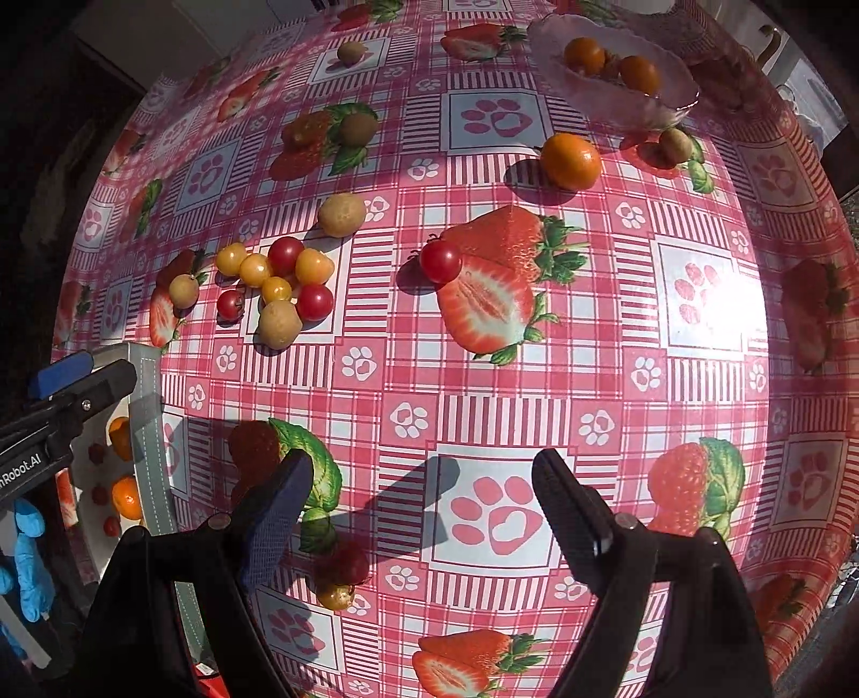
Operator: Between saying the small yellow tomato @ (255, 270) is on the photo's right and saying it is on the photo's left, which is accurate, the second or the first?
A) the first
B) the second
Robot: B) the second
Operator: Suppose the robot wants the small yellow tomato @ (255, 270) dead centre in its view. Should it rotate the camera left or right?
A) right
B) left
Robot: B) left
